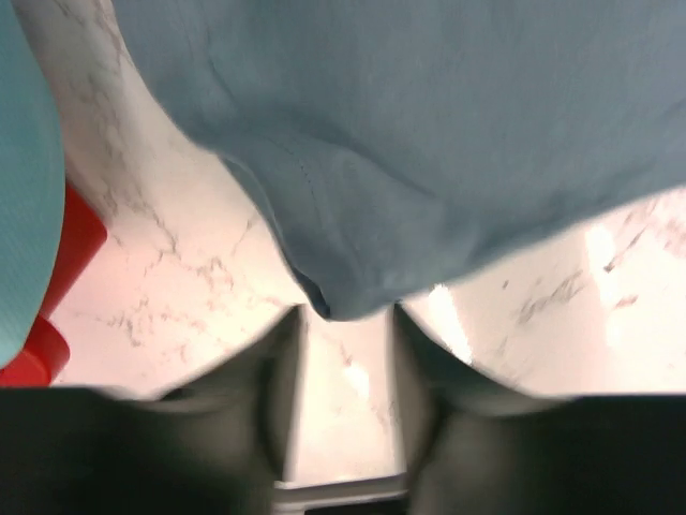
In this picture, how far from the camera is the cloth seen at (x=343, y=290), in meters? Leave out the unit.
0.175
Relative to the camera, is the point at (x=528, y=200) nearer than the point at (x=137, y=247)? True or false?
true
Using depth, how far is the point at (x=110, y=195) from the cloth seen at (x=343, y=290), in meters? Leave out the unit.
0.111
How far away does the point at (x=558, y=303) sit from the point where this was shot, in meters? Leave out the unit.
0.202
